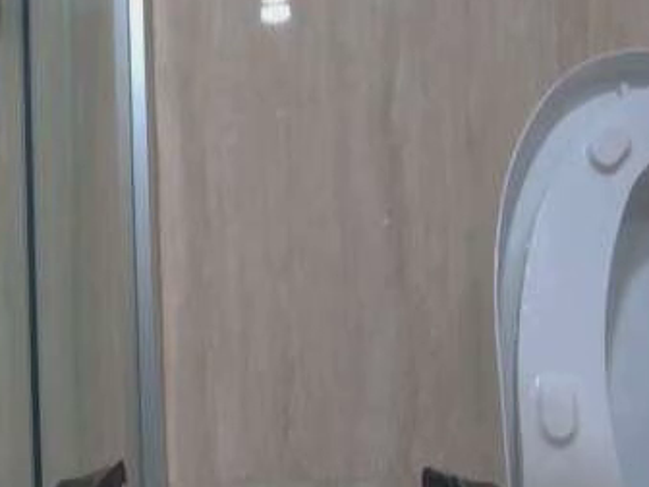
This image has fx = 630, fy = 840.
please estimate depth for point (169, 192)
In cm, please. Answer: 92.1 cm
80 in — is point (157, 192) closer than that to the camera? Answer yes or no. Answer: Yes
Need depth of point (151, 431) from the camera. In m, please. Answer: 0.834 m
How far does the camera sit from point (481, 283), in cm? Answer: 93.9 cm
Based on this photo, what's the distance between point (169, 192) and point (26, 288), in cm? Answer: 42.6 cm
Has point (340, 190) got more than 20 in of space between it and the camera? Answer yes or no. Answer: Yes
